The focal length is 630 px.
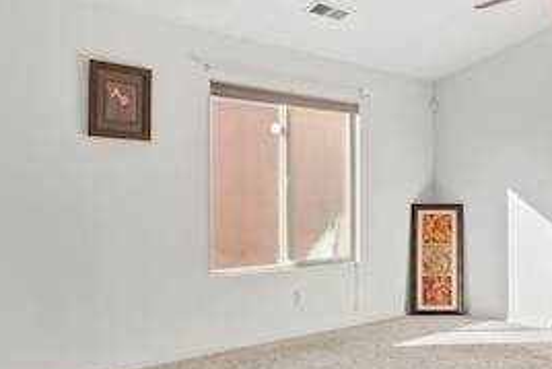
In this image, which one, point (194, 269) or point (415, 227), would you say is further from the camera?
point (415, 227)

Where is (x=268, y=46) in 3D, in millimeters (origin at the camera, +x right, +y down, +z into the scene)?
(-22, -1152, 5430)

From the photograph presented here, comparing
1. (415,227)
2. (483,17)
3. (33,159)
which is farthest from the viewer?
(415,227)

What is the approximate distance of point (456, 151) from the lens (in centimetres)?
641

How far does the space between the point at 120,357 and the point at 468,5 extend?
3.71 meters

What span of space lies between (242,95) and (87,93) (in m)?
1.21

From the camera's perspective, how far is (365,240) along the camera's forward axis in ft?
19.8

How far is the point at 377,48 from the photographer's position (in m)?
5.67

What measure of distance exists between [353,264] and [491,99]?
215 cm

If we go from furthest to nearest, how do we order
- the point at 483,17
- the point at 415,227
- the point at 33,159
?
the point at 415,227 → the point at 483,17 → the point at 33,159

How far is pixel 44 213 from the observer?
172 inches

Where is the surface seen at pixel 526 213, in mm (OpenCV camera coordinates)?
(2407, 274, 5696)

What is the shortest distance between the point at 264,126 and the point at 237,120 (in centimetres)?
27

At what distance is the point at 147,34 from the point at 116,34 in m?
0.22

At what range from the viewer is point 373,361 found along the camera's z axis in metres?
4.54

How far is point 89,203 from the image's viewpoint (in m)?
4.54

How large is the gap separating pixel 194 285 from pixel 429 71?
321 centimetres

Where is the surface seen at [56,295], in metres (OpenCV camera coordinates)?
(-1.36, 0.72, 4.39)

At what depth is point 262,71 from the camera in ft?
17.7

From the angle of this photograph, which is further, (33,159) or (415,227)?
(415,227)

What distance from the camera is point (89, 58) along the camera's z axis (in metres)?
4.59

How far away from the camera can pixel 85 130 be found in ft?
14.9
